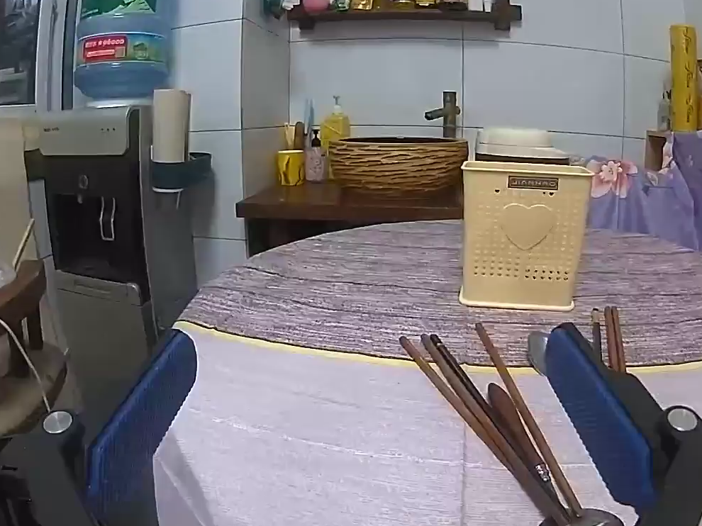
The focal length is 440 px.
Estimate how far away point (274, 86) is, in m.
1.301
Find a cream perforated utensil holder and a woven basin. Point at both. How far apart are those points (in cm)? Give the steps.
Cream perforated utensil holder: at (525, 211), depth ≈ 43.0 cm
Woven basin: at (398, 166), depth ≈ 103.2 cm
Gap across the image ≈ 13.5 cm
Depth gap = 103.2 - 43.0 = 60.2 cm
Total distance = sqrt(gap across the image^2 + depth gap^2) = sqrt(13.5^2 + 60.2^2) = 61.7 cm
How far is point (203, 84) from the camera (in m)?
1.078
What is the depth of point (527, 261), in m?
0.442
